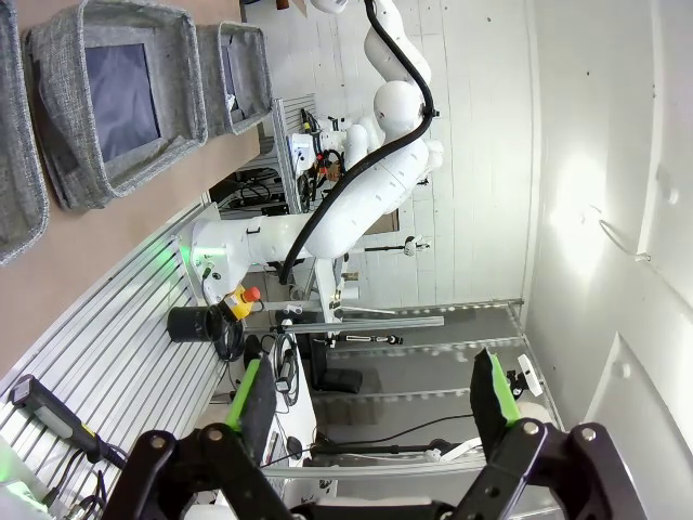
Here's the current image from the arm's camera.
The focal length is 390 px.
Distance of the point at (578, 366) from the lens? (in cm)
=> 262.4
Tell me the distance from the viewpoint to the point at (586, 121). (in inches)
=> 89.0
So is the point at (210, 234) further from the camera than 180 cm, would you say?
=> no
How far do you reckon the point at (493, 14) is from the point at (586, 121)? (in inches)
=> 53.6
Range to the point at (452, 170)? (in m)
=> 3.434
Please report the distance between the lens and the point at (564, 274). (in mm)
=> 2892
